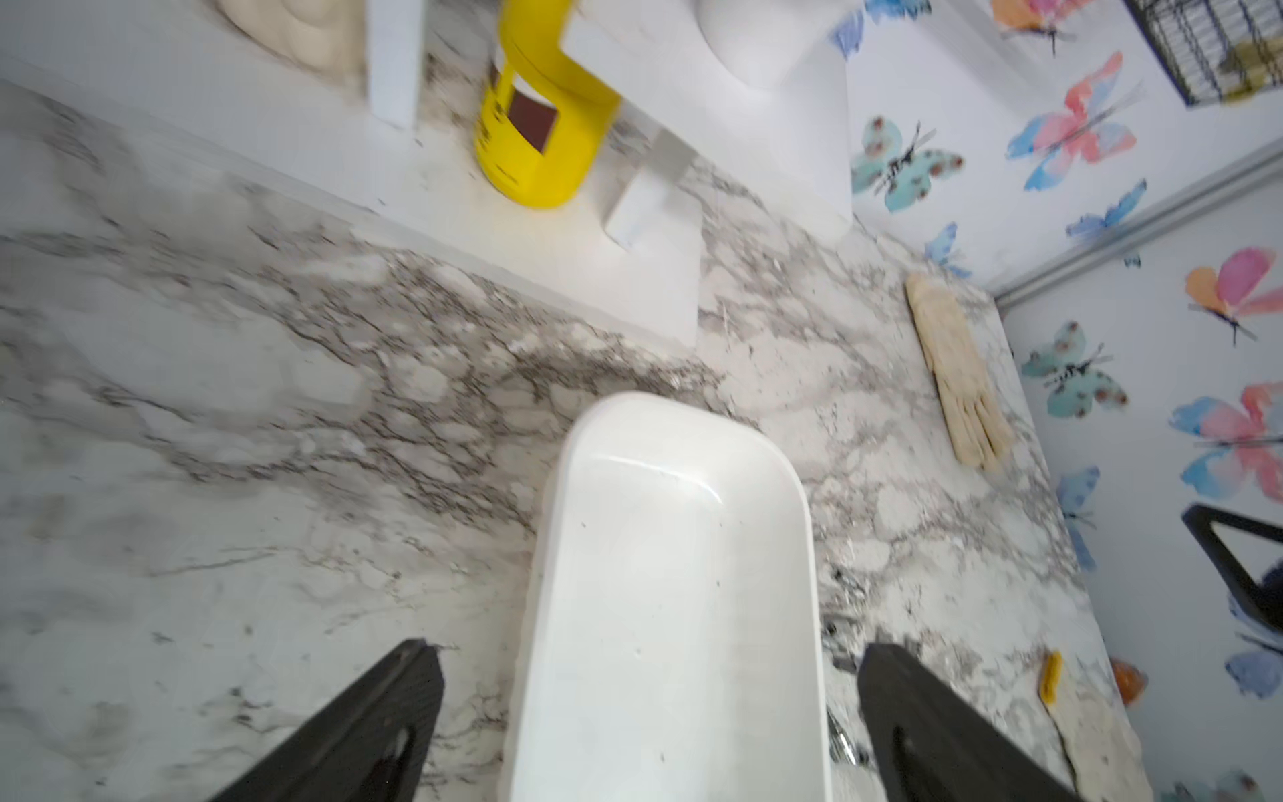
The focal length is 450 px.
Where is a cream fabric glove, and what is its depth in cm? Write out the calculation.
Pixel: (973, 413)
Edges: (931, 278), (991, 468)
Size in the image = sqrt((991 - 931)**2 + (468 - 278)**2) = 199 px
Actual size ~ 24.8 cm
Depth = focal length * actual size / size in the image = 450 * 24.8 / 199 = 56.1 cm
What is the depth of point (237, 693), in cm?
17.8
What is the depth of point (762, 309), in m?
0.426
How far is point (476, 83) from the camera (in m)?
0.321
